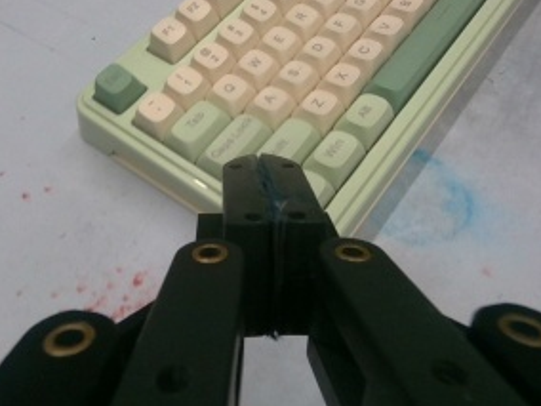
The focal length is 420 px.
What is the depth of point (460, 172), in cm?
18.6
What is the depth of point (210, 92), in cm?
18.8
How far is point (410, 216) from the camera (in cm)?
17.9
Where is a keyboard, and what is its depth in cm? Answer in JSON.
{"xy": [307, 75], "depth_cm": 18.5}
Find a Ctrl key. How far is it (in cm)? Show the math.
Location: (119, 88)
Endpoints: (100, 75), (132, 103)
Span in the image = sqrt((132 - 100)^2 + (103 - 75)^2) = 43 px
True span: about 1.9 cm
Depth = focal length * true span / span in the image = 420 * 1.9 / 43 = 18.6 cm
